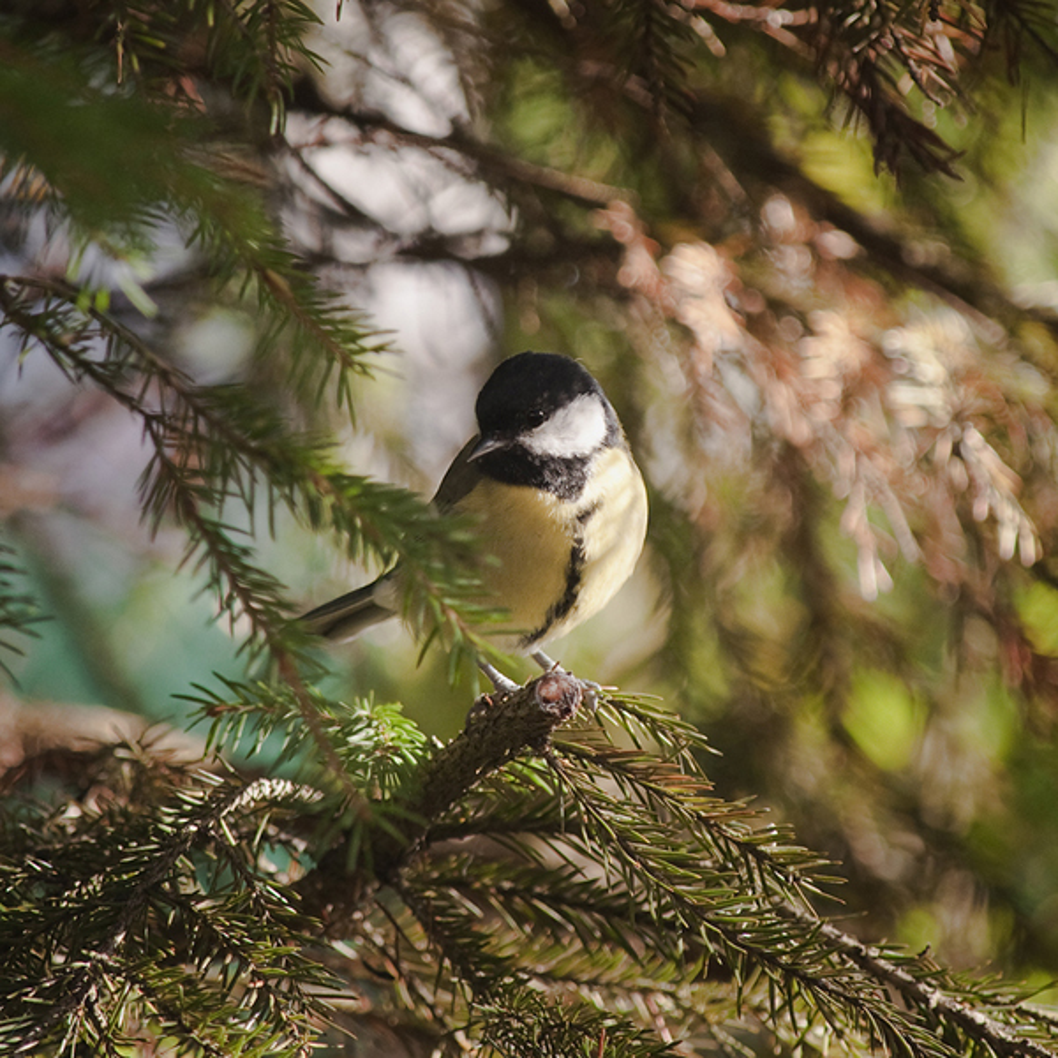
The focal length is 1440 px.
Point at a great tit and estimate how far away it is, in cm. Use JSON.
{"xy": [531, 508], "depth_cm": 31.4}
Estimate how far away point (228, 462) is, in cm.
22.5
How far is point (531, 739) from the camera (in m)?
0.233
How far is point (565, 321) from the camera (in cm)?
37.8
